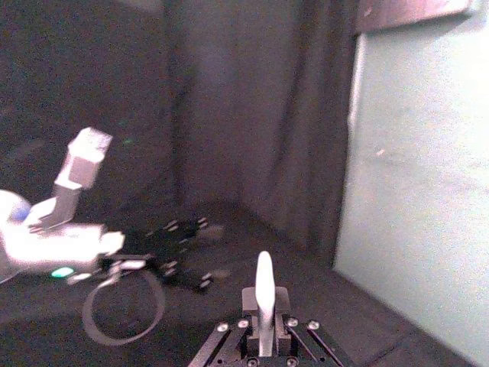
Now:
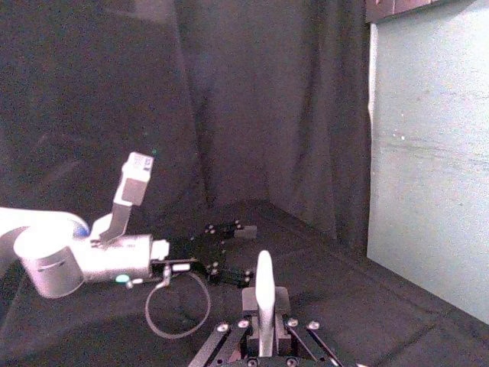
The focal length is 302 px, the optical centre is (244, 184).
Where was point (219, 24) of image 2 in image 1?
[206, 15]
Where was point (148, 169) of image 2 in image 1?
[103, 149]
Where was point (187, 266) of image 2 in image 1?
[142, 263]
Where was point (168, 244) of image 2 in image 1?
[123, 237]
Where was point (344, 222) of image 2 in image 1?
[315, 232]
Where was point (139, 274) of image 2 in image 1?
[84, 268]
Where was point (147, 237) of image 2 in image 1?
[98, 227]
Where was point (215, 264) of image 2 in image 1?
[173, 263]
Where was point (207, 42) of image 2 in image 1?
[192, 32]
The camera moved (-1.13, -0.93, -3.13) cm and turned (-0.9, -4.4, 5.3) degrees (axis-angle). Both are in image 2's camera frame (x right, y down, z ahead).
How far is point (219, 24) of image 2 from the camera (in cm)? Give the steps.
Match in image 1: (206, 15)
Lens distortion: small
Without the rotation = (206, 15) rotated by (0.9, 4.4, -5.3) degrees = (213, 13)
Disparity in y = 13 - 24 = -11 px
Pixels from centre = 13 - 184 = -171 px
Depth = (focal length × move down - pixels from centre × move ahead) / disparity = (302 × (-0.93) - (-171) × (-3.13)) / (-11) = (-280.86 - 535.23) / (-11) = -816.09 / (-11) = 74.2 cm
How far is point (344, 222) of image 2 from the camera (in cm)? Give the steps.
Match in image 1: (315, 232)
Lens distortion: small
Without the rotation = (315, 232) rotated by (0.9, 4.4, -5.3) degrees = (344, 220)
Disparity in y = 220 - 222 = -2 px, too small to triangulate
Depth ≈ 93.7 cm
